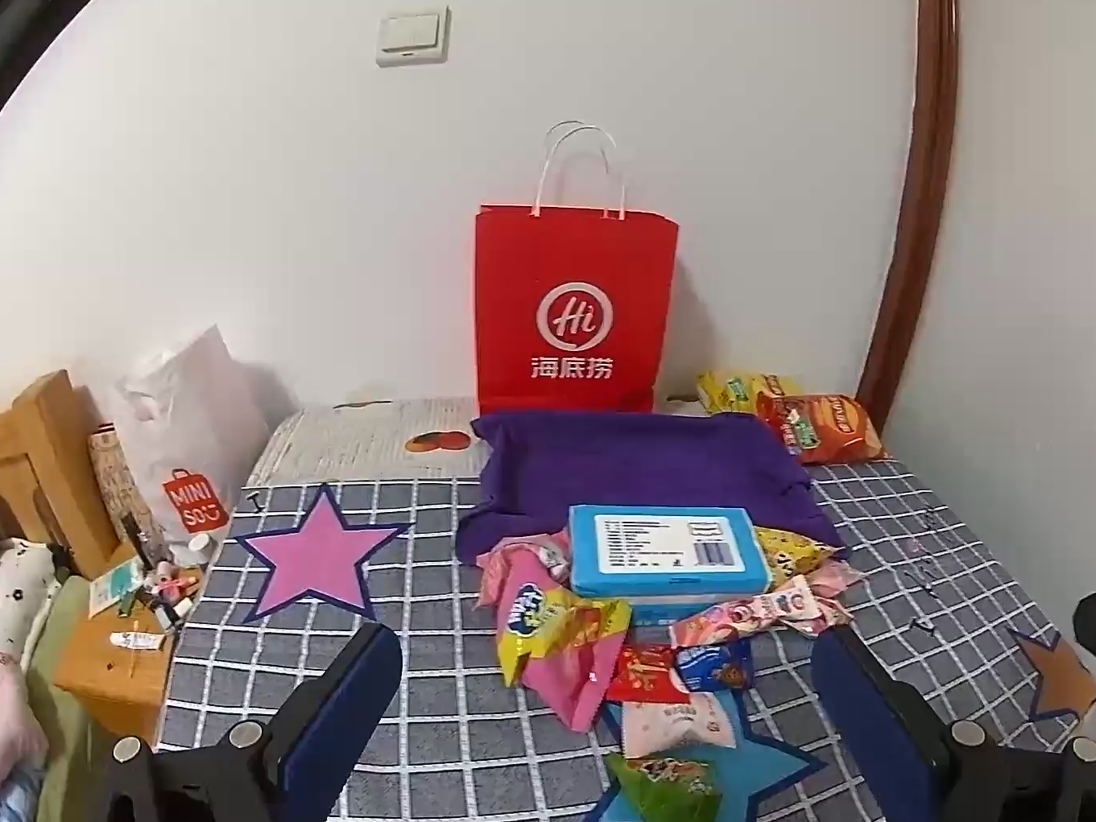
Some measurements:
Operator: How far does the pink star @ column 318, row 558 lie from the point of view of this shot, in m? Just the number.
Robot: 0.408
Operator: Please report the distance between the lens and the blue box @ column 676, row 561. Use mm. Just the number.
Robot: 379
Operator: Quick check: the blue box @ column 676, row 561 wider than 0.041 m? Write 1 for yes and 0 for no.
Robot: 1
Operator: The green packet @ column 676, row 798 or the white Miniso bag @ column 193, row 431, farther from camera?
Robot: white Miniso bag
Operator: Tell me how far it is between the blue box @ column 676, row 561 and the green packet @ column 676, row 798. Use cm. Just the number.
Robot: 18.7
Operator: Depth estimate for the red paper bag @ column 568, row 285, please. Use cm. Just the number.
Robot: 51.7
